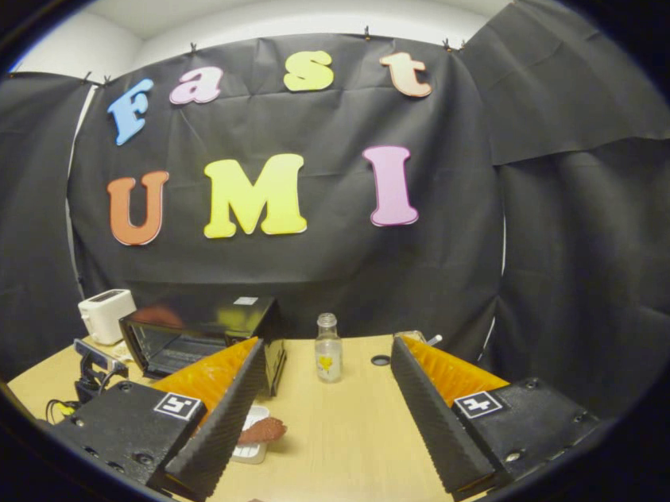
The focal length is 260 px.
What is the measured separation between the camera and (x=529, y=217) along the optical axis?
69.7 cm

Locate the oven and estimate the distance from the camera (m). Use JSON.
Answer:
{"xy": [195, 333], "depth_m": 0.410}

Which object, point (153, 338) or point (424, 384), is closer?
point (424, 384)

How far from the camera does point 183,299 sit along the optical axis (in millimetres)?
599

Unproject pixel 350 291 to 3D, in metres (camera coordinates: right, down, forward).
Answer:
(0.051, 0.152, 0.844)

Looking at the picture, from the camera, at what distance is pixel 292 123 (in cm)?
79.2

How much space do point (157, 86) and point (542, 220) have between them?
162.9cm

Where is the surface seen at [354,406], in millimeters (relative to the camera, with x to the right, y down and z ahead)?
(43, 358, 427)

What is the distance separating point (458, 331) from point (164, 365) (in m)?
0.993

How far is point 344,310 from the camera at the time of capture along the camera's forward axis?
2.786 ft

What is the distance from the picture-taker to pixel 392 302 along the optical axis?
85.3 cm

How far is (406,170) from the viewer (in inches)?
32.05

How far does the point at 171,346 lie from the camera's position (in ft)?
1.800

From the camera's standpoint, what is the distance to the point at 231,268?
821mm

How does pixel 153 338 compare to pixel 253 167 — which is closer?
pixel 153 338

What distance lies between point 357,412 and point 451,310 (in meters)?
0.610

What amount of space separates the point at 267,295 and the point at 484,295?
81.6 centimetres
